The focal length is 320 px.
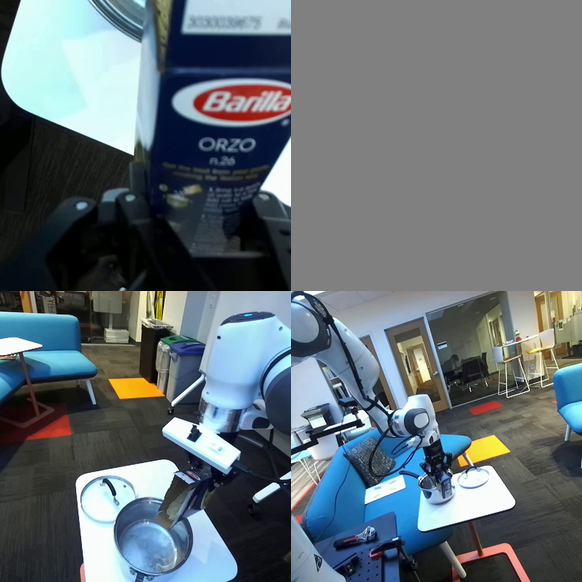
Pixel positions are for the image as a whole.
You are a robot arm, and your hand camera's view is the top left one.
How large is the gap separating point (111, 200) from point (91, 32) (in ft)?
0.742

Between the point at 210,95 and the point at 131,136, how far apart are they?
0.276 m

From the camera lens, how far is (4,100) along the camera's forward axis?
98.0cm

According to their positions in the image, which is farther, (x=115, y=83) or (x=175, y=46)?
(x=115, y=83)

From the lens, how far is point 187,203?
0.110 m

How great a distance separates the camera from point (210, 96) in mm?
75

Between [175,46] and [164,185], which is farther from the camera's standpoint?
[164,185]

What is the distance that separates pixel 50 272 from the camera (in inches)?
3.46

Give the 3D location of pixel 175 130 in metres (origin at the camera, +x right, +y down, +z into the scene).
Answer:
(0.007, -0.004, 0.083)

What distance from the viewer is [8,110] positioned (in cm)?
99.3

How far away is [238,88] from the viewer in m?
0.074

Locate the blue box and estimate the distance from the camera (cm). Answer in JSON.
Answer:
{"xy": [238, 132], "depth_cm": 8.4}

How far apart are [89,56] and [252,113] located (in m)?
0.263

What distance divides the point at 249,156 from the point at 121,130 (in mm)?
262

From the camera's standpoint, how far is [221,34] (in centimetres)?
6.4

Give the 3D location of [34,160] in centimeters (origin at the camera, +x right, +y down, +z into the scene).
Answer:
(-37.3, 5.1, 105.0)

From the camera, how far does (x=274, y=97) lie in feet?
0.251

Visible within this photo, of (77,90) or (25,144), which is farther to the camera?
(25,144)
